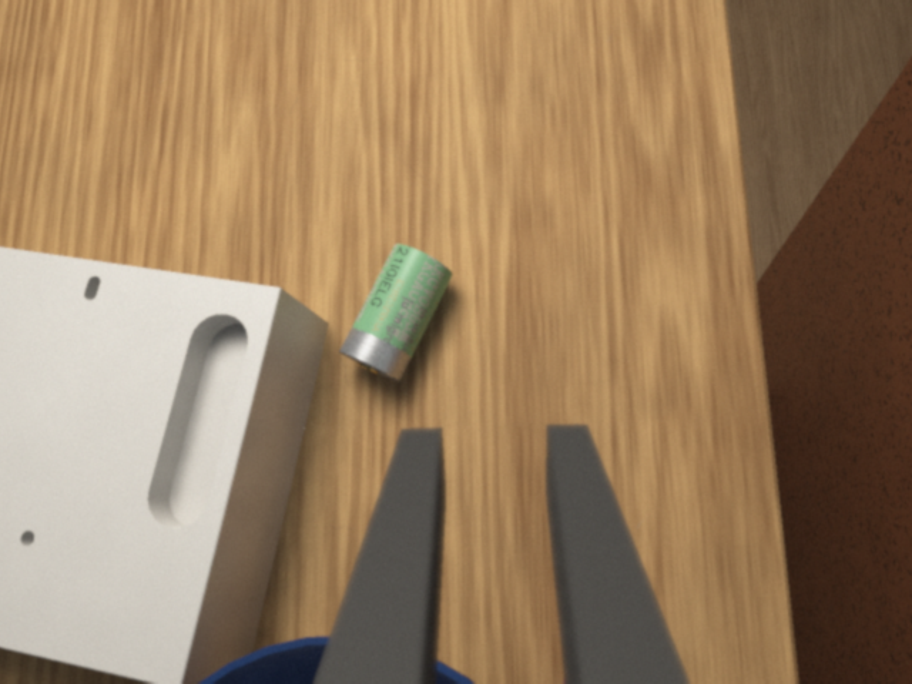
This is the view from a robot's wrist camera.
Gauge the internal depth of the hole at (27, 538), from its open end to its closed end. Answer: about 0.6 centimetres
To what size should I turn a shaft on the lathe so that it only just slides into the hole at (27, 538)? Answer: about 0.6 centimetres
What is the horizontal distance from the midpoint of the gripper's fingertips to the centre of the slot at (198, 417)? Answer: about 16.2 centimetres
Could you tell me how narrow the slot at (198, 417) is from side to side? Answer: about 2.8 centimetres
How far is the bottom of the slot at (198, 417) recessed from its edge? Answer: about 1.7 centimetres
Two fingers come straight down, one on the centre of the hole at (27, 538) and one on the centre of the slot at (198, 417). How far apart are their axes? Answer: about 8.9 centimetres
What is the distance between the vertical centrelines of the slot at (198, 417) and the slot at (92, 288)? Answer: about 8.4 centimetres
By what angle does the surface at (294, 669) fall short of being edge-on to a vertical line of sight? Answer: about 27 degrees
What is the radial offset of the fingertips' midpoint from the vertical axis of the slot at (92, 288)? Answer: about 23.6 centimetres
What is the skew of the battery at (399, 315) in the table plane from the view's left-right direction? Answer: about 64 degrees
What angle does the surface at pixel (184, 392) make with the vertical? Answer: about 0 degrees
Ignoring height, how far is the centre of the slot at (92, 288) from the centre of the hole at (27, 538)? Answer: about 11.3 centimetres
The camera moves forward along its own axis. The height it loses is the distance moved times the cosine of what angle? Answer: about 17 degrees
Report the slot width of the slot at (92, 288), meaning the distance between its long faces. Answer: about 0.6 centimetres
